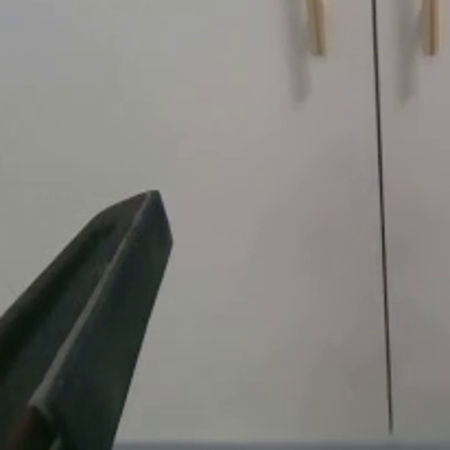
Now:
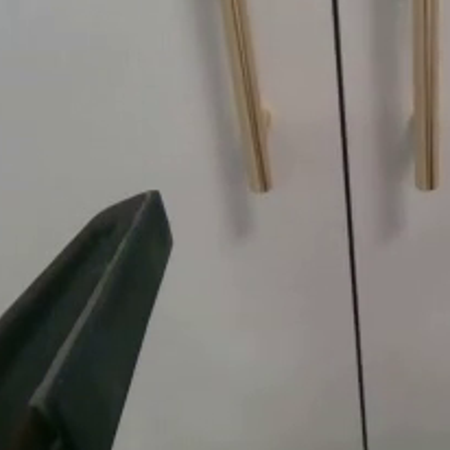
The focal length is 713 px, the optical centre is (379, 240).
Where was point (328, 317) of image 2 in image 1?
[359, 161]
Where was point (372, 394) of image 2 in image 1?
[389, 227]
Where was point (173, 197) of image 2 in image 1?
[259, 64]
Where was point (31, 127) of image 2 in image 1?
[171, 12]
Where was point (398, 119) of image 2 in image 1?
[409, 10]
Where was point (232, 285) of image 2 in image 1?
[294, 133]
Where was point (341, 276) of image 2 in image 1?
[369, 128]
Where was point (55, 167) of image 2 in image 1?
[184, 40]
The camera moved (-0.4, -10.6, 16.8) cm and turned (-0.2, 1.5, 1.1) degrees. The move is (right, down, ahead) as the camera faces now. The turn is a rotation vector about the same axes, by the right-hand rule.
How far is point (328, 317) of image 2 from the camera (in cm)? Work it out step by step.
Same point in image 1: (359, 161)
Lens distortion: small
Corrected for the turn = (359, 161) rotated by (0.2, -1.5, -1.1) degrees = (339, 159)
Parallax in y = 159 - 317 = -158 px
Pixels from centre = 159 - 240 = -81 px
Depth = (focal length * move down - pixels from centre * move ahead) / parallax = (713 * (-10.6) - (-81) * 16.8) / (-158) = (-7557.8 - (-1360.8)) / (-158) = -6197 / (-158) = 39.2 cm
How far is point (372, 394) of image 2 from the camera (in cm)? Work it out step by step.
Same point in image 1: (389, 227)
Lens distortion: small
Corrected for the turn = (389, 227) rotated by (0.2, -1.5, -1.1) degrees = (370, 225)
Parallax in y = 225 - 394 = -169 px
Pixels from centre = 225 - 240 = -15 px
Depth = (focal length * move down - pixels from centre * move ahead) / parallax = (713 * (-10.6) - (-15) * 16.8) / (-169) = (-7557.8 - (-252)) / (-169) = -7305.8 / (-169) = 43.2 cm
